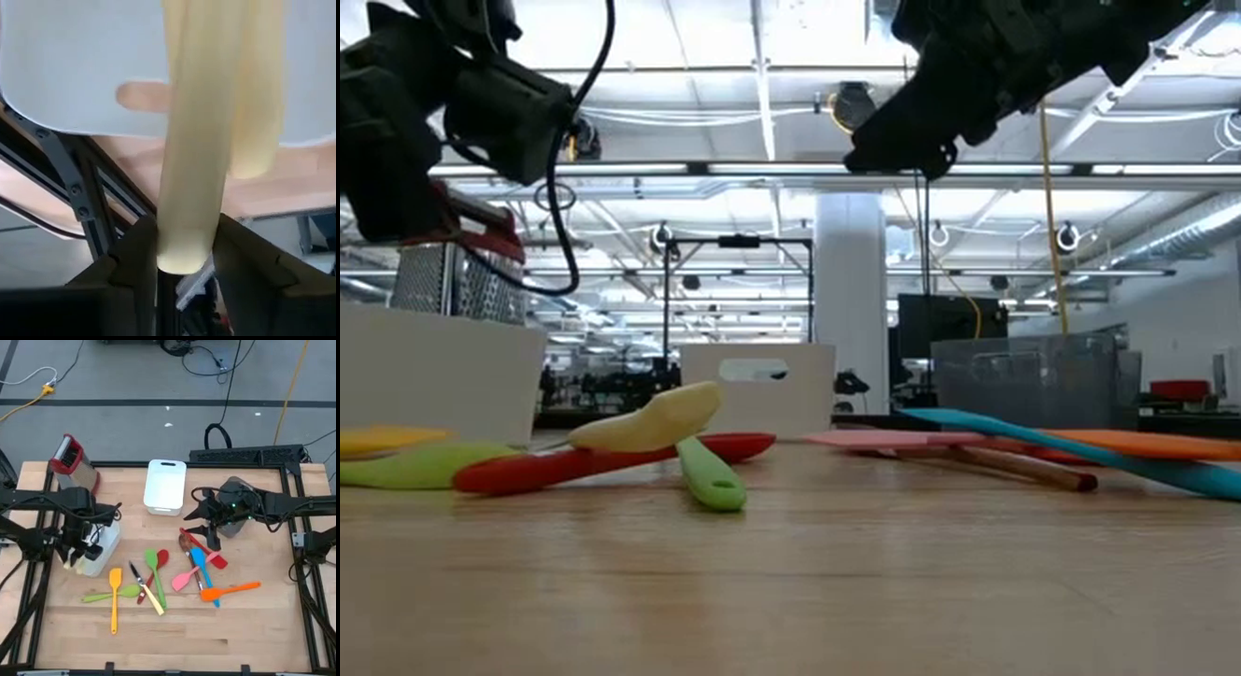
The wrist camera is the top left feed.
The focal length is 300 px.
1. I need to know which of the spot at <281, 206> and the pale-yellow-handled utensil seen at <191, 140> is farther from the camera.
spot at <281, 206>
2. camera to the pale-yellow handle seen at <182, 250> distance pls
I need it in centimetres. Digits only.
9.2
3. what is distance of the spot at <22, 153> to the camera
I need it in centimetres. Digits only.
25.6
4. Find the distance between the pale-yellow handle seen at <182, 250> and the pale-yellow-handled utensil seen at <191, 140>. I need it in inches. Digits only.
1.3
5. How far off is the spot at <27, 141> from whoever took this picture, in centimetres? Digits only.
25.9
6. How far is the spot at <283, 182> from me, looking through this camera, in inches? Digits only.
12.7
